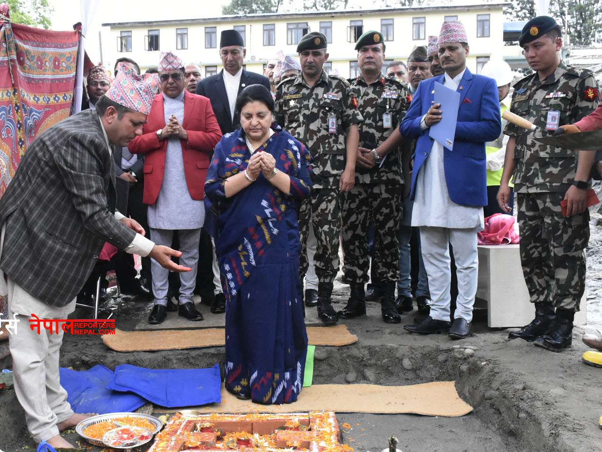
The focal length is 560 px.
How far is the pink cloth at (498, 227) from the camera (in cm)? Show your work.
Endpoints: (477, 235), (519, 235)
Physical size ≈ 35.0 cm
Apparent size = 519 - 477 = 42 px
Distance = focal length · physical size / apparent size = 560 · 35.0 / 42 = 466.7 cm
